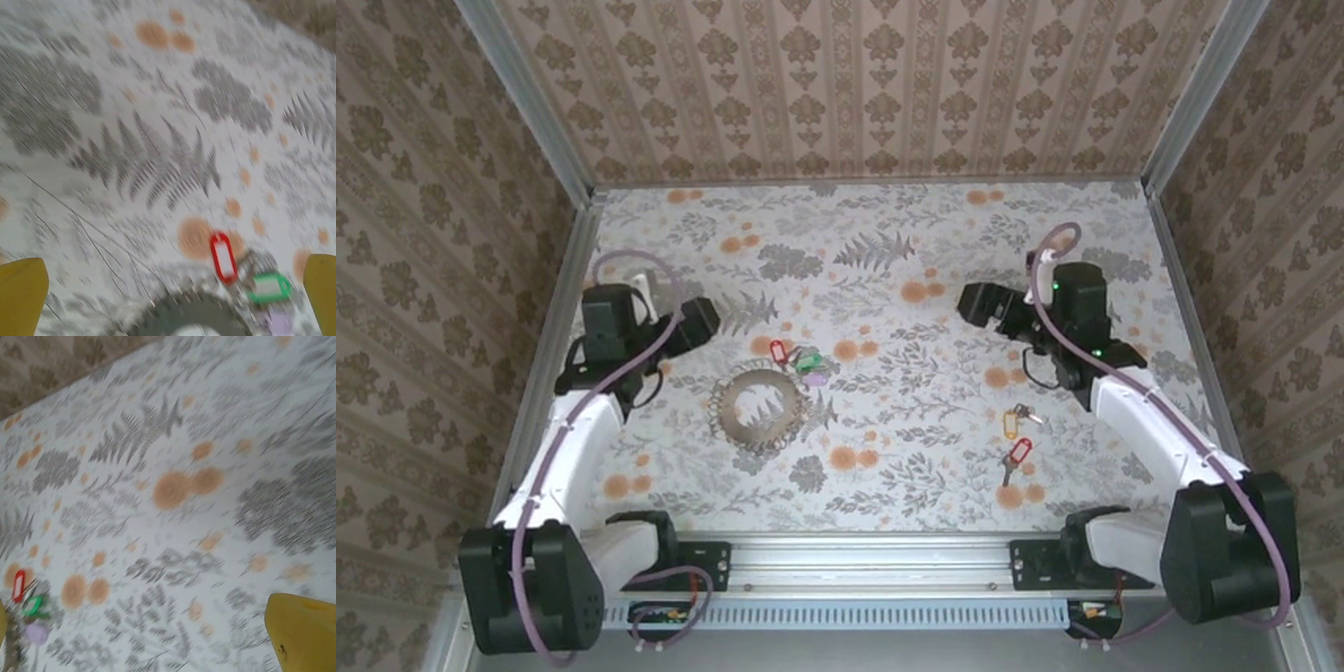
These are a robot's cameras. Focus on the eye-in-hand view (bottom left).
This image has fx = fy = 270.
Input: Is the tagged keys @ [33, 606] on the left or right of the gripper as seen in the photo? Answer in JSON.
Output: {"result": "left"}
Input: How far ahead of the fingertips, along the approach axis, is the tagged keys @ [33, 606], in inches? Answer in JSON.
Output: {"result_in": 7.8}
